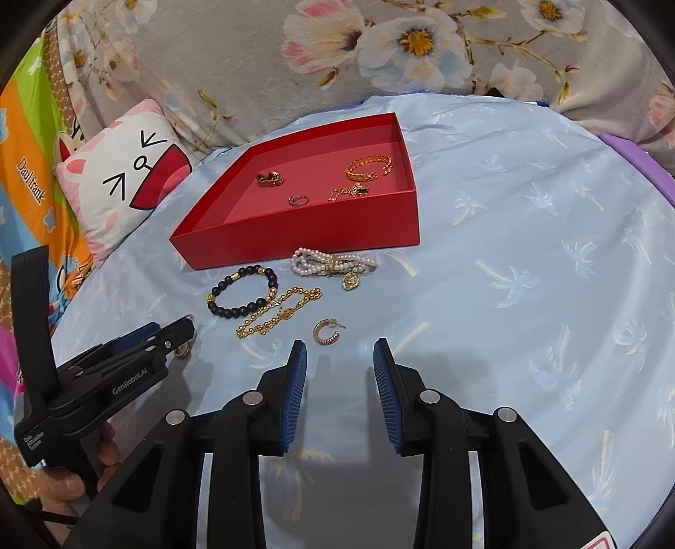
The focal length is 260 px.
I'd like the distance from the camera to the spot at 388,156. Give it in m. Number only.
0.296
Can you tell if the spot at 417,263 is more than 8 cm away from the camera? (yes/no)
yes
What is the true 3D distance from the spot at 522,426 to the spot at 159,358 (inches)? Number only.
6.8
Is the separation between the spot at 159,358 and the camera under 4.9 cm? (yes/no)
no
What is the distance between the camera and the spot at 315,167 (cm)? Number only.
34.9
